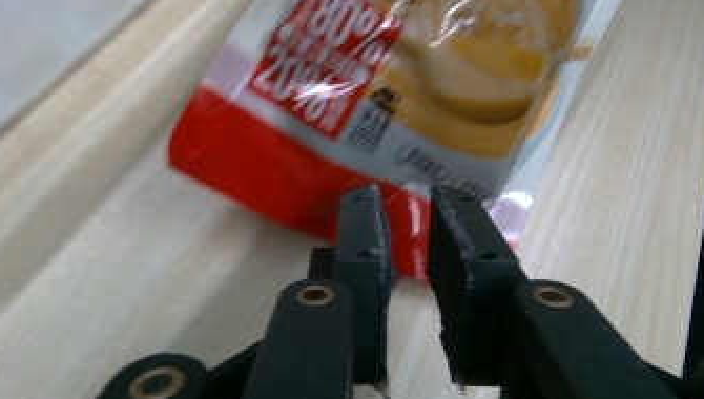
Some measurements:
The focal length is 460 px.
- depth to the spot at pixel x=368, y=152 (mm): 112
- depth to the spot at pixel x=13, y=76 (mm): 107
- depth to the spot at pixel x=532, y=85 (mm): 120
